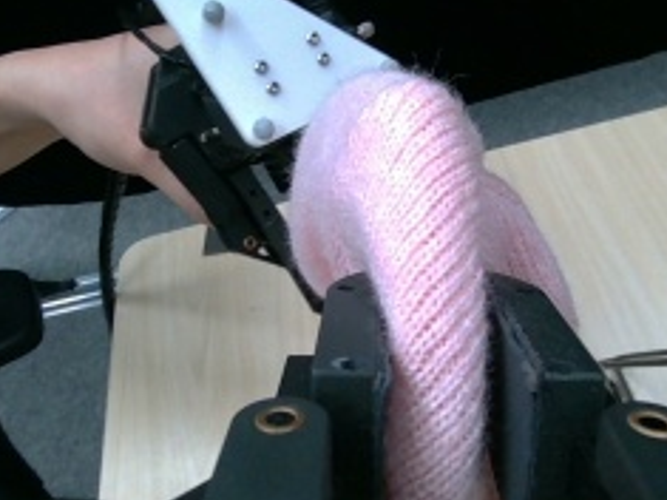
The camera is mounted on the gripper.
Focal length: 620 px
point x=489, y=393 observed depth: 8.9 centimetres
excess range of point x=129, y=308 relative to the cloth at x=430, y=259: 39.2 centimetres
